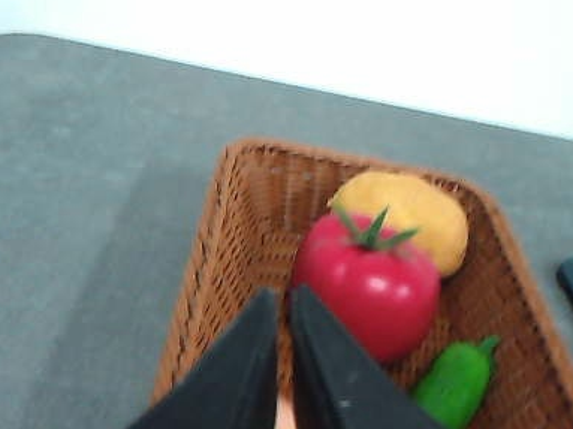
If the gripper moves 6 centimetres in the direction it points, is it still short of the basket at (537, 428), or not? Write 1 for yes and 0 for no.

1

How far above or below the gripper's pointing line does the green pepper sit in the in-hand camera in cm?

Down 15.8 centimetres

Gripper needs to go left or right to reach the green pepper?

Right

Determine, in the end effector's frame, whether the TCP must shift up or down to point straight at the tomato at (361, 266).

Down

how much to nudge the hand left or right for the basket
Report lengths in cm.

Right 11.7 centimetres

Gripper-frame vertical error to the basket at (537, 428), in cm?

Down 16.5 centimetres

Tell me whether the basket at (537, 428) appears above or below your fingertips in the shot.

Below

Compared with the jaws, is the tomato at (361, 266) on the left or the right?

Right

